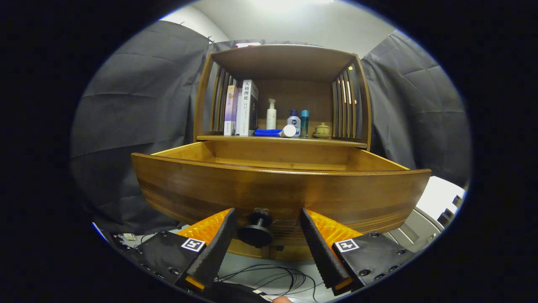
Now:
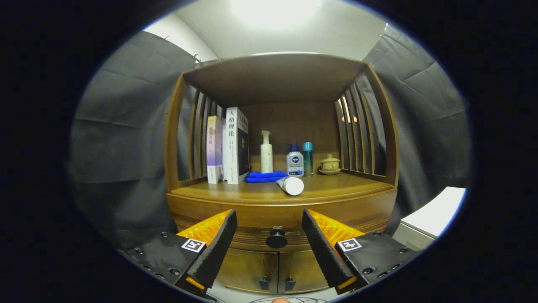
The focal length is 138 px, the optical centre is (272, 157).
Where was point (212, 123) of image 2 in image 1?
[231, 90]
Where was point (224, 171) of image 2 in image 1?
[237, 127]
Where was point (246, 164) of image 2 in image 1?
[255, 124]
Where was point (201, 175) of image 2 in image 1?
[218, 129]
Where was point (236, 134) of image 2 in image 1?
[249, 99]
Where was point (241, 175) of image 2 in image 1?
[250, 130]
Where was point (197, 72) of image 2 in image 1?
[222, 53]
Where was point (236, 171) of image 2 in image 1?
[247, 126]
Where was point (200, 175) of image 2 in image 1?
[217, 129]
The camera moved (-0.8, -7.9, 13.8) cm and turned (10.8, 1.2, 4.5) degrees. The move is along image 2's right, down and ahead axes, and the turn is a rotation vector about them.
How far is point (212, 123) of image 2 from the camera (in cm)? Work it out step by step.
Match in image 1: (231, 90)
Lens distortion: too large to triangulate
Depth ≈ 39.3 cm
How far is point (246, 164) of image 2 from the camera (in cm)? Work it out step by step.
Match in image 1: (255, 124)
Lens distortion: too large to triangulate
Depth ≈ 50.1 cm
